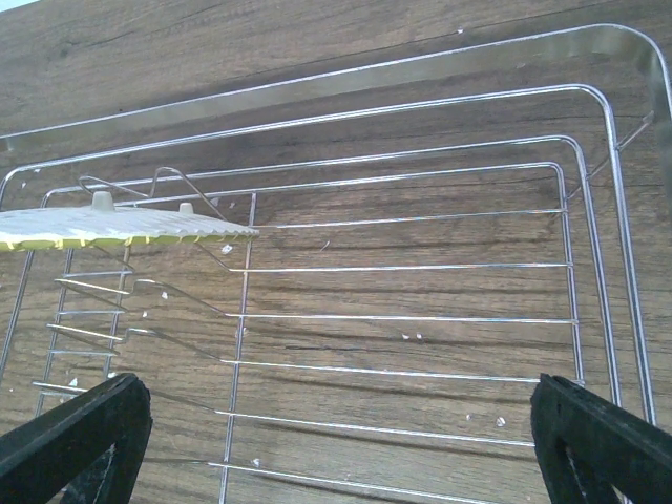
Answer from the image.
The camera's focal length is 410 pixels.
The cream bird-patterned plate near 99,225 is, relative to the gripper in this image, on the left.
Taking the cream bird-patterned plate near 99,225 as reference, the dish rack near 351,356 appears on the right side in the photo.
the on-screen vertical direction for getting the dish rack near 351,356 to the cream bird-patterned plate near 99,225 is up
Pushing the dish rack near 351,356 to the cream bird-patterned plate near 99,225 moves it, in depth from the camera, closer
